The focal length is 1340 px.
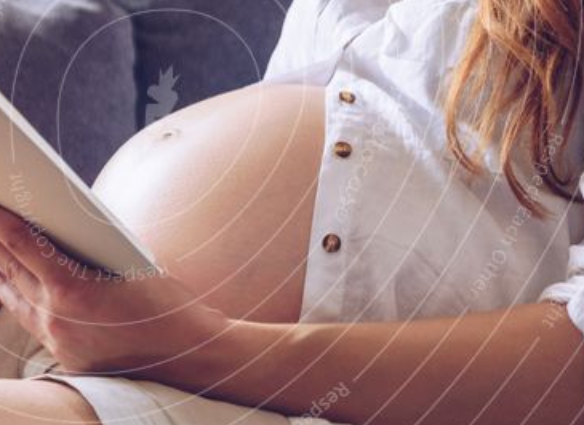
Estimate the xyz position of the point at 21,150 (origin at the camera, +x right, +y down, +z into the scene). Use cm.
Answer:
(-12, -3, 58)

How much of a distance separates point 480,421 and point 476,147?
5.8 inches

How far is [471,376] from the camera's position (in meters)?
0.69

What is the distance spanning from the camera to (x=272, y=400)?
69cm

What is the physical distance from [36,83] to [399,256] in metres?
0.35

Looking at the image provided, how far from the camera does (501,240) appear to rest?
0.74 m

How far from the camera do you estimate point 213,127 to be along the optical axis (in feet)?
2.68

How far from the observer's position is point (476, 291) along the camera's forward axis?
74 centimetres

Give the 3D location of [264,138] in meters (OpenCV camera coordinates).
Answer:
(-0.02, -0.04, 0.79)

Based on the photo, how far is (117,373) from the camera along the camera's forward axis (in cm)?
69

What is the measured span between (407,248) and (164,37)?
0.36 meters

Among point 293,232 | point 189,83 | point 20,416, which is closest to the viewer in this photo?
point 20,416

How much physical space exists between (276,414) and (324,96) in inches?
8.3

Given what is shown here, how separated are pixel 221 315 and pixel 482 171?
6.5 inches

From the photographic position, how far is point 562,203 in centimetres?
75

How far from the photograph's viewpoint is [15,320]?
2.65ft

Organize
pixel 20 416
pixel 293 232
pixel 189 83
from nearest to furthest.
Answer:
1. pixel 20 416
2. pixel 293 232
3. pixel 189 83

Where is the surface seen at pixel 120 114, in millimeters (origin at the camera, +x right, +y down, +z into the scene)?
(-128, -74, 996)

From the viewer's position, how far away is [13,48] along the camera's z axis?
0.96 m

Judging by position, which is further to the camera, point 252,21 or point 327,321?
point 252,21

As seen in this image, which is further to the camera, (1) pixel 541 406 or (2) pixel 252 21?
(2) pixel 252 21

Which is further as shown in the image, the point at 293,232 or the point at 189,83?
the point at 189,83

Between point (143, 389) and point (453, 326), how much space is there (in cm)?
16
